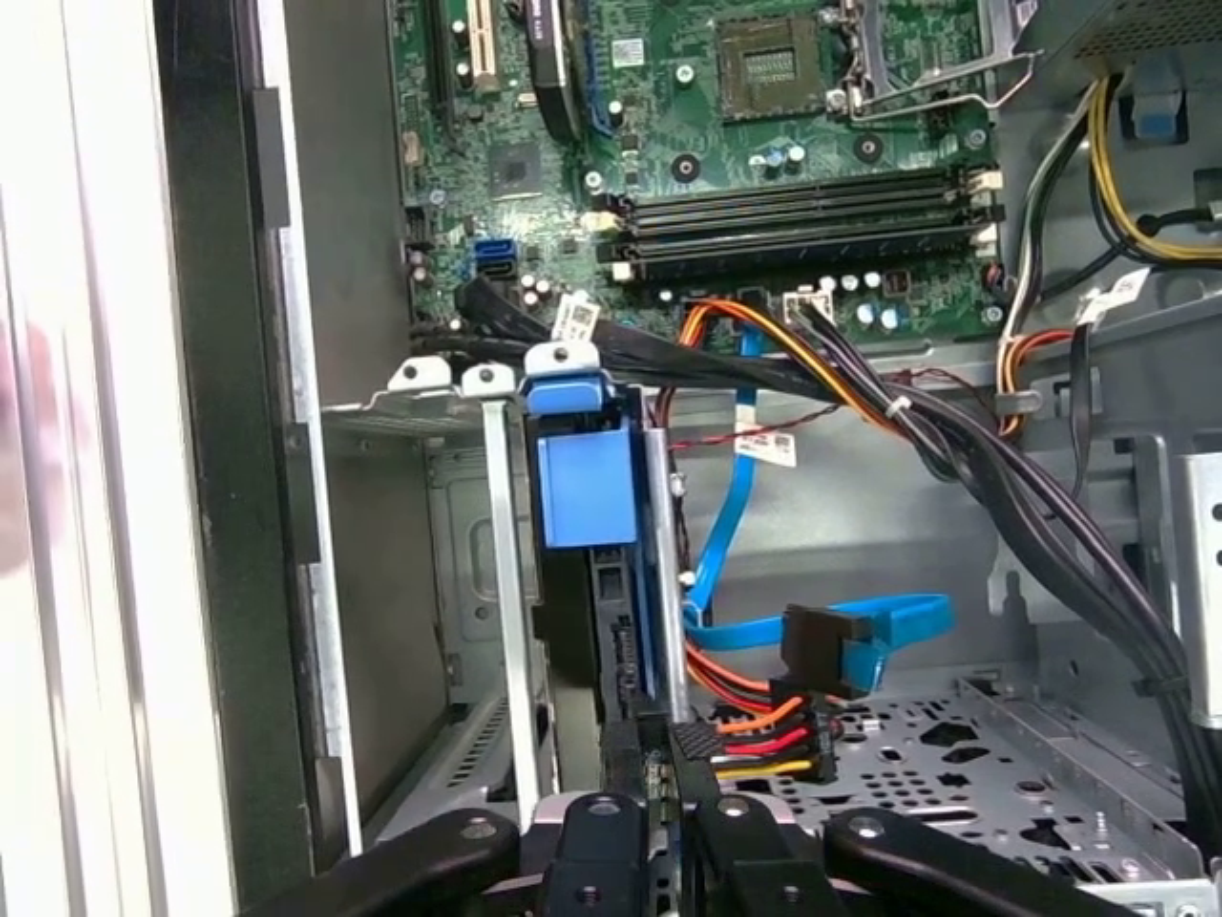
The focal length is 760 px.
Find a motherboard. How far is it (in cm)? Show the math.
Pixel: (638, 157)
Edges: (403, 171), (993, 171)
Size in pixels = 993 - 403 = 590 px
Physical size ≈ 23.9 cm
Depth = focal length * physical size / size in pixels = 760 * 23.9 / 590 = 30.8 cm
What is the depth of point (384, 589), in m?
0.26
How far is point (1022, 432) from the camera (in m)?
0.28
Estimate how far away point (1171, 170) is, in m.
0.31
